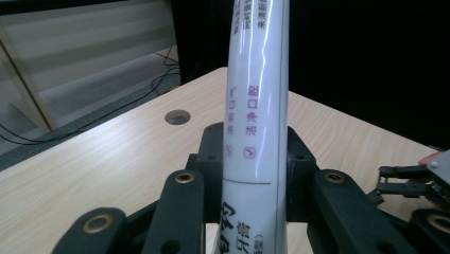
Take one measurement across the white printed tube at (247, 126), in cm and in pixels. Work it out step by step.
Physical size ≈ 2.1 cm
Edge pixels: (224, 126), (287, 127)
Apparent size = sqrt((287 - 224)^2 + (127 - 126)^2) = 63 px
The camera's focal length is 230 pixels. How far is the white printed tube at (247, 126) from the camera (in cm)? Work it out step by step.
Depth = focal length * physical size / apparent size = 230 * 2.1 / 63 = 7.7 cm
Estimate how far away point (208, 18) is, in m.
1.13
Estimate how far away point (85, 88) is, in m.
1.67
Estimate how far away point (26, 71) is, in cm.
111.6
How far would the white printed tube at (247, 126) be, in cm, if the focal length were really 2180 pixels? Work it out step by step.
Depth = focal length * physical size / apparent size = 2180 * 2.1 / 63 = 72.7 cm
